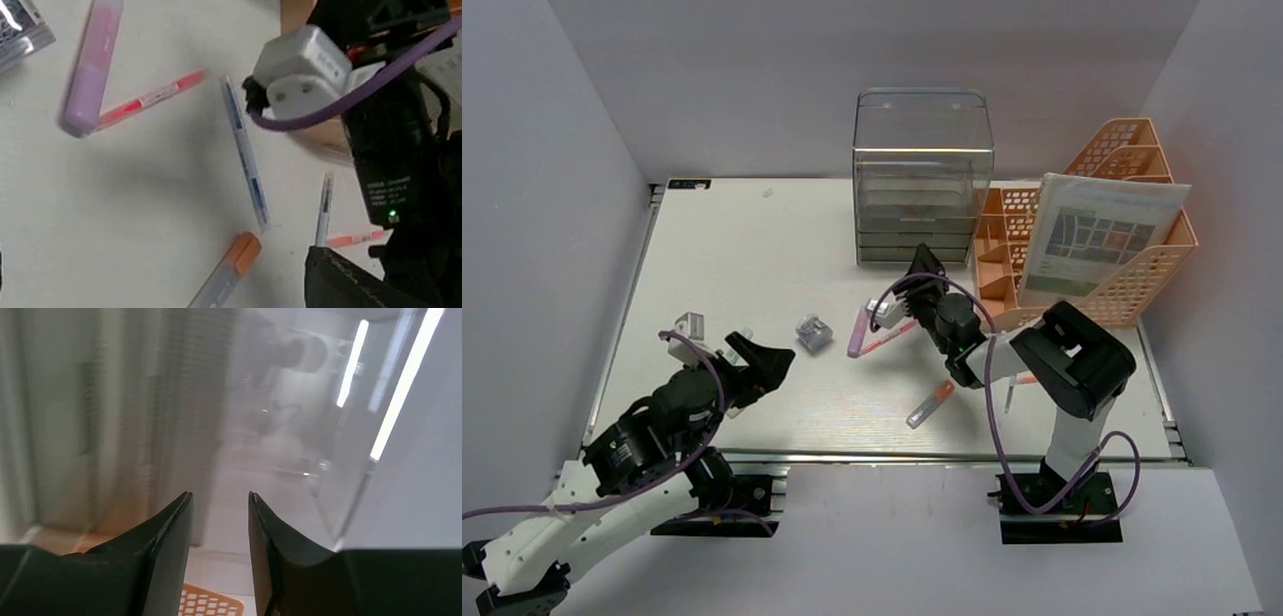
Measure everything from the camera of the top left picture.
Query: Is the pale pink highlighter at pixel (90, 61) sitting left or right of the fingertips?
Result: left
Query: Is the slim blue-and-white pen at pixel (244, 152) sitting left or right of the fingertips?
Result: right
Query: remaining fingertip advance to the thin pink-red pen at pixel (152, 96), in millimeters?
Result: 266
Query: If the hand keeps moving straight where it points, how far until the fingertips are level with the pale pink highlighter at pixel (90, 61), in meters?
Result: 0.244
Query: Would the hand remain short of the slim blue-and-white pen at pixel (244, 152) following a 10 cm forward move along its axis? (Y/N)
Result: Y
